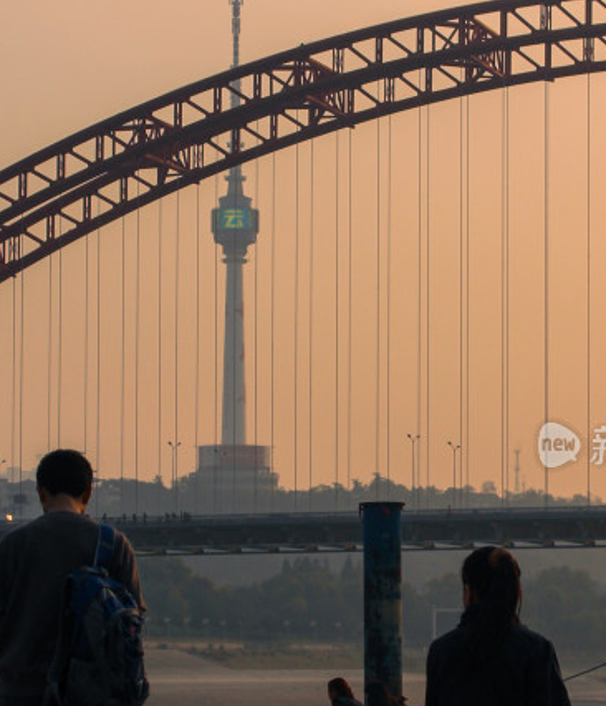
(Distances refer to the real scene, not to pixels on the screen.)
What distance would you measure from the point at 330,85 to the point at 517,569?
46.3 metres

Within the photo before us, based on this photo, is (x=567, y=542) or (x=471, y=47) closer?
(x=471, y=47)

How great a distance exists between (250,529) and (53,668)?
194 feet

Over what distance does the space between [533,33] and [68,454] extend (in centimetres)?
4517

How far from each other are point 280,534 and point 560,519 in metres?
10.4

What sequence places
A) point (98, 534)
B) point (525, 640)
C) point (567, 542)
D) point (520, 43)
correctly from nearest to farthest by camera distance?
point (525, 640) → point (98, 534) → point (520, 43) → point (567, 542)

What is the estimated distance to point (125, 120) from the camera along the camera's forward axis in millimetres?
53832

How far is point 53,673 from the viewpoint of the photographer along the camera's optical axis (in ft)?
22.1

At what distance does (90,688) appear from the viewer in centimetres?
663

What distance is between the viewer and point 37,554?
23.0ft

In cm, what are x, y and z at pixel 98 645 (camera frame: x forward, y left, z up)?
(665, 77, -109)

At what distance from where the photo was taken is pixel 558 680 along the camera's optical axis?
589 cm

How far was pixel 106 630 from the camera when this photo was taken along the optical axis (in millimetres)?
6663

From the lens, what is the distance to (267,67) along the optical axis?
5239 centimetres

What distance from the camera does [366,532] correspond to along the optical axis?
73.9 ft

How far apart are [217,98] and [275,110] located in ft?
6.43

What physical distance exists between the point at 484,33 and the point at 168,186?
404 inches

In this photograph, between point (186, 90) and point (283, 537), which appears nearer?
point (186, 90)

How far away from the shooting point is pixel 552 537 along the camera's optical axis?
206 ft

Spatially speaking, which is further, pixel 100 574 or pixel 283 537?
pixel 283 537

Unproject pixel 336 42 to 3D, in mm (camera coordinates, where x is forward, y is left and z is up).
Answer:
(51965, -975, 8917)

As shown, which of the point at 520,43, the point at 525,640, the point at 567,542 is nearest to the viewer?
the point at 525,640

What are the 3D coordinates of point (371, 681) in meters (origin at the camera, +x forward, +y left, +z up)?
(20.46, -0.79, -3.79)
